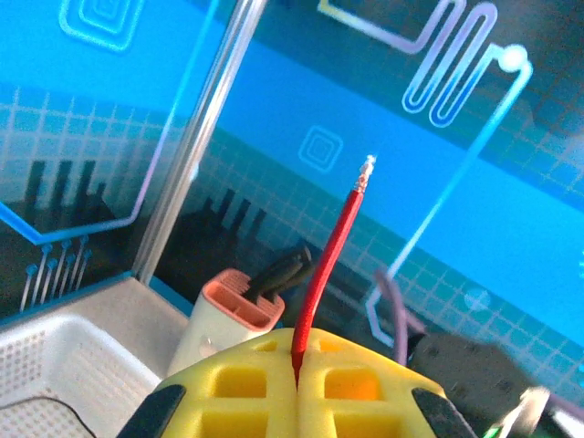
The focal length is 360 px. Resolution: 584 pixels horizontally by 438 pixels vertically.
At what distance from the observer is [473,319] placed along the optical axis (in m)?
0.66

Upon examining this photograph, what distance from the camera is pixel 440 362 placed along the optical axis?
199 millimetres

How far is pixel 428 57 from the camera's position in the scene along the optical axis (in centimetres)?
60.3

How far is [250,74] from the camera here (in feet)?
2.36

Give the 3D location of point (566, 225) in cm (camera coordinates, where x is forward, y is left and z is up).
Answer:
(57.8, -45.1, -1.2)

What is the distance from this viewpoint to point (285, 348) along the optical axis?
0.256ft

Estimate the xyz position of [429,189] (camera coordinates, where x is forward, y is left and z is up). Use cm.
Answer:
(64.3, -24.9, 5.3)

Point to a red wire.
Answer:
(328, 264)

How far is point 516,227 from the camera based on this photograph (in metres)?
0.60

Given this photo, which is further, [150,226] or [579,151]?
[150,226]

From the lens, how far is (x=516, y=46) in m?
0.56

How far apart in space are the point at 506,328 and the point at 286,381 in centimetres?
71.5

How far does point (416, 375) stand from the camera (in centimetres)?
6.7

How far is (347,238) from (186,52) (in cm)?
46.1

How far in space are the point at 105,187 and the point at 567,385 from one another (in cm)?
90.2

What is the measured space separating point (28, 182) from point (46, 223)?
0.09 metres

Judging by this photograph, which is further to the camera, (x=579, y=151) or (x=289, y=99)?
(x=289, y=99)

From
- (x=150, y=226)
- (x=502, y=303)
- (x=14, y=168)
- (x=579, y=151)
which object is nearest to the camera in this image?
(x=14, y=168)
